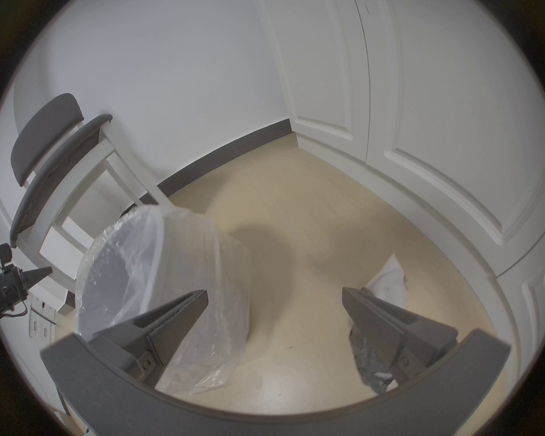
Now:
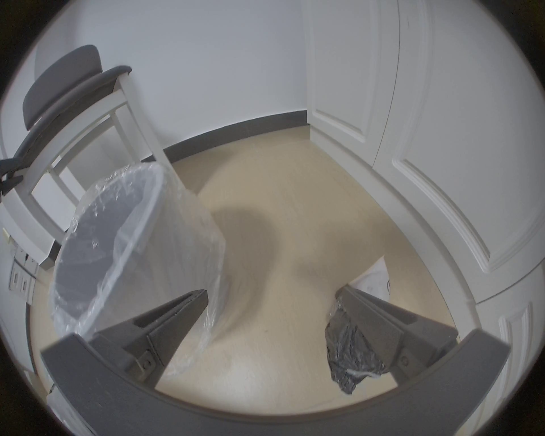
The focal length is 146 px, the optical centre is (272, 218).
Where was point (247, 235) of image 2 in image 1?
[256, 255]
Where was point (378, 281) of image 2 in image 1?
[394, 280]
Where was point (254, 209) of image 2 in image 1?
[258, 228]
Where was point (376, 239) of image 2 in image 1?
[384, 233]
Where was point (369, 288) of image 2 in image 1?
[385, 288]
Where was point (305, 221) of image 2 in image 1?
[310, 230]
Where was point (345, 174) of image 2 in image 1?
[340, 174]
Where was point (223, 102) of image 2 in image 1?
[207, 127]
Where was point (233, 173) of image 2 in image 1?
[231, 195]
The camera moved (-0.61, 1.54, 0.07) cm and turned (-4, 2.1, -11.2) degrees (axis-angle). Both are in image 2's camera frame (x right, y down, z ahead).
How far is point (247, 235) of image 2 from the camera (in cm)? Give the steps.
In image 1: (256, 255)
Lens distortion: small
Without the rotation = (256, 255) rotated by (4, -2.1, 11.2) degrees = (245, 240)
Shift in y = 240 - 235 = 5 px, too small to triangulate
Estimated depth ~ 35.8 cm
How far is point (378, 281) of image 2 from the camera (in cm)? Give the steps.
In image 1: (394, 280)
Lens distortion: too large to triangulate
Estimated depth ~ 18.1 cm
